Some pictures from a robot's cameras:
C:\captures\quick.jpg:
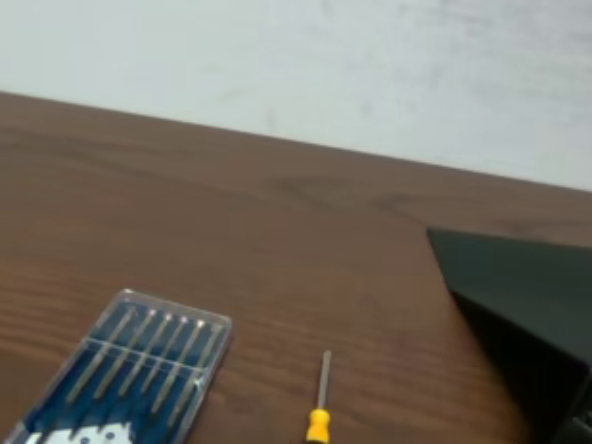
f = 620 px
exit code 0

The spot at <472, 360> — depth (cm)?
It's about 37.8 centimeters away.

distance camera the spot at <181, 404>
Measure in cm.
It's roughly 31.0 centimeters from the lens.

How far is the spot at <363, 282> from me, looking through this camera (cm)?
Approximately 43.1 centimeters.

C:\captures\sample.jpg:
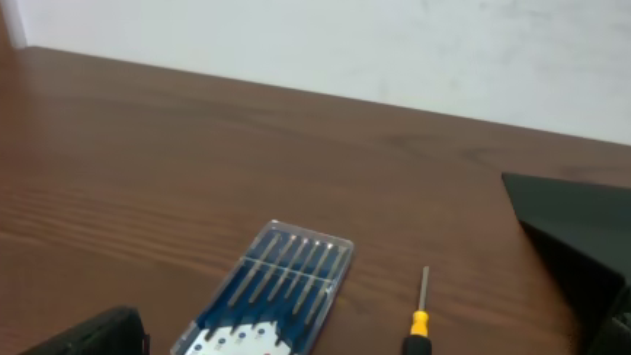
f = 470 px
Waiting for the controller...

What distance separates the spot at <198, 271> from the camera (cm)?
34.8 centimeters.

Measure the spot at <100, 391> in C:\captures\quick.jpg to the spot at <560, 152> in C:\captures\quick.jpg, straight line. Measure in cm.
Around 47.7 centimeters.

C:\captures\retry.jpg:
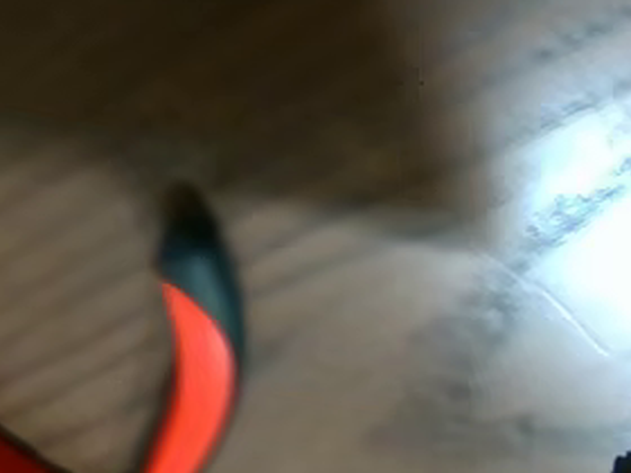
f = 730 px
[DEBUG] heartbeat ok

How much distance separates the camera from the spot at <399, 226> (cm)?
About 12.8 centimeters.

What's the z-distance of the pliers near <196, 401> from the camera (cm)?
It's roughly 13.1 centimeters from the lens.

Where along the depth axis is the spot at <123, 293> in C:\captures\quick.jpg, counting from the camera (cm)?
It's 37.4 centimeters away.

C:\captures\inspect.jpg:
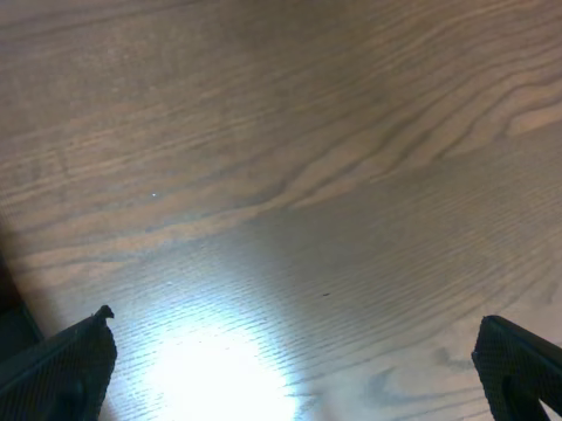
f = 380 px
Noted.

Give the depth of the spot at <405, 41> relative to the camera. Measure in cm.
It's about 34.2 centimeters away.

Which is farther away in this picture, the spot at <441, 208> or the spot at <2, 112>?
The spot at <441, 208> is more distant.

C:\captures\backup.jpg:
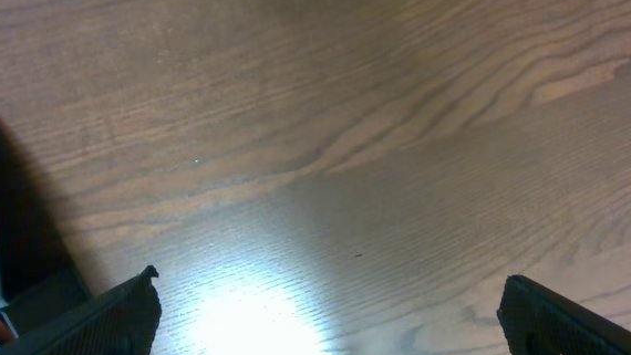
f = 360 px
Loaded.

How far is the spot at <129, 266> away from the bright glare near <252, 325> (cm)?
~12.8 centimeters

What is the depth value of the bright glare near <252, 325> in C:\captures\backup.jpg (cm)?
It's about 35.1 centimeters away.

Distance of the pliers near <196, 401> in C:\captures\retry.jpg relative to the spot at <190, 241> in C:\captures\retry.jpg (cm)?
Around 2.9 centimeters, point to point.

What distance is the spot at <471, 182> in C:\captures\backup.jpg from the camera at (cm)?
It's 36.2 centimeters away.

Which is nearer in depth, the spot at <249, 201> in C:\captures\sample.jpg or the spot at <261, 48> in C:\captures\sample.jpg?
Going with the spot at <249, 201> in C:\captures\sample.jpg.

